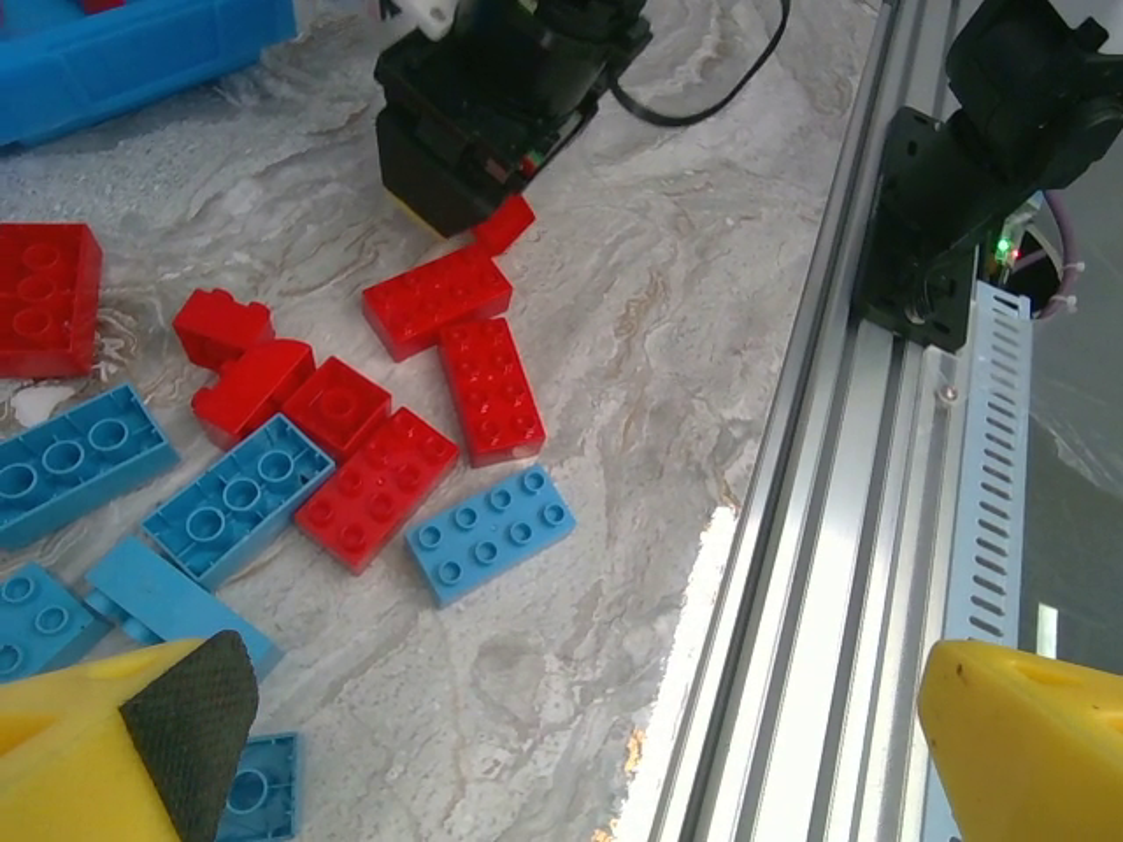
If the half-cropped blue lego at (102, 448) were packed so it is in the same image column as the small blue brick at (504, 525), would that mean pushing it left?
No.
Is it untrue that the small blue brick at (504, 525) is not left of the half-cropped blue lego at (102, 448)?
No.
